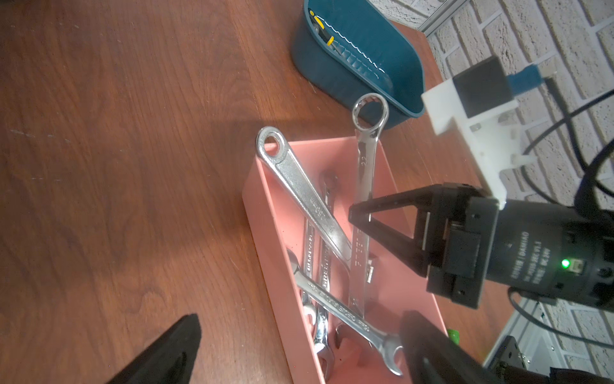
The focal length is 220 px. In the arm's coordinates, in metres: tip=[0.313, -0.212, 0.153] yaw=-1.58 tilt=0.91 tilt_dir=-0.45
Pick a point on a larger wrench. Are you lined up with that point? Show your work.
Larger wrench: pixel (282, 163)
Going straight down, the gripper lands at: (234, 291)
Gap right in the picture ≈ 0.010 m
Gap up in the picture ≈ 0.097 m
Picture right, in the arm's axes = (cos(yaw), sin(yaw)) = (cos(-1.58), sin(-1.58)) = (-0.009, -1.000)
Picture up, in the arm's axes = (-sin(yaw), cos(yaw)) = (1.000, -0.009)
Move = gap right × picture right + gap up × picture up = 0.010 × (-0.009, -1.000) + 0.097 × (1.000, -0.009) = (0.097, -0.011) m
Goal = tip + move = (0.313, -0.212) + (0.097, -0.011) = (0.410, -0.223) m
Distance to move = √(0.097² + (-0.011)²) = 0.098 m
Lined up (within 0.02 m)? 0.098 ≥ 0.02, so no
